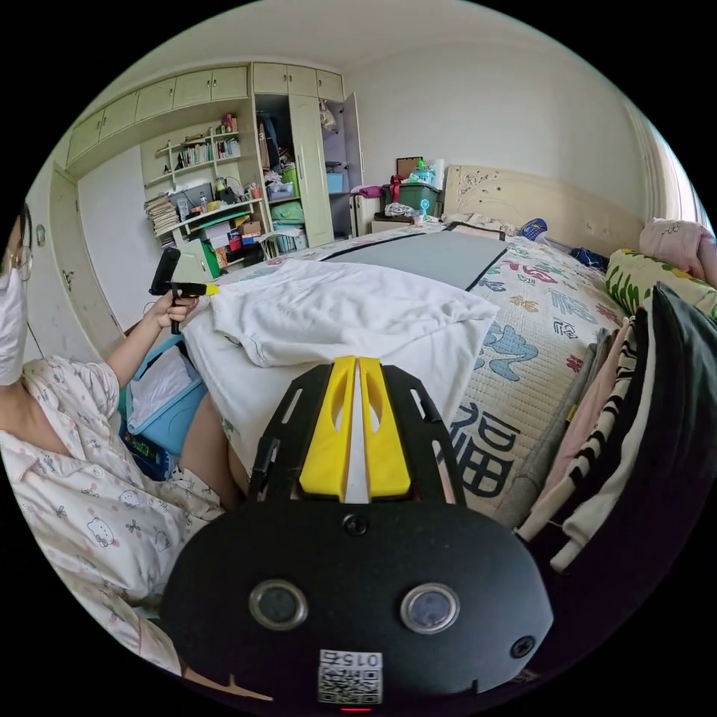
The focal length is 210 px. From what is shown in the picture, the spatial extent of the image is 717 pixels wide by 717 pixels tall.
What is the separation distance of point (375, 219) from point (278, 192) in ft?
5.04

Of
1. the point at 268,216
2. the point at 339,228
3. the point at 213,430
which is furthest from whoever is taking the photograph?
the point at 339,228

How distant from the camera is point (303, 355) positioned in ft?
1.02

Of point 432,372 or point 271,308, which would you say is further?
point 271,308

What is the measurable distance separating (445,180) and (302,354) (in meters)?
3.18

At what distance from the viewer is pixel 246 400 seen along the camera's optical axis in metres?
0.29

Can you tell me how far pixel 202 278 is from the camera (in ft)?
7.40

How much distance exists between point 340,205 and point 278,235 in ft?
5.33

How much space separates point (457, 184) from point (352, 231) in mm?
1732

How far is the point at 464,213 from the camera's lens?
1.95 m

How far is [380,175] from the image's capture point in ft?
8.19

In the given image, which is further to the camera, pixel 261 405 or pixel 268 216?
pixel 268 216

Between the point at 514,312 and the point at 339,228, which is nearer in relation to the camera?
the point at 514,312

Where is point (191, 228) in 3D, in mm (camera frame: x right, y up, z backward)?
(-2201, 1766, -1925)

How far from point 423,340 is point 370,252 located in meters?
0.65

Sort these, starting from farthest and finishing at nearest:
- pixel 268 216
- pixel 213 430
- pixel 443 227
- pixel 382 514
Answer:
pixel 268 216 > pixel 443 227 > pixel 213 430 > pixel 382 514

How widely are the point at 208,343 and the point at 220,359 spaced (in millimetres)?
99

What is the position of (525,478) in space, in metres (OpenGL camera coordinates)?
(0.194, -0.134, -0.173)

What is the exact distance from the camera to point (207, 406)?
588 millimetres

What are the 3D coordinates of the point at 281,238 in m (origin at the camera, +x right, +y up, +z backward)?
(-1.172, 1.902, -2.816)

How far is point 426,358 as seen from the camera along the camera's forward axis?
1.087ft

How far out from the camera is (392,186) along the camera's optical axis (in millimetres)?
2187

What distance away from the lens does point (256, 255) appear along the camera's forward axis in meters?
2.62
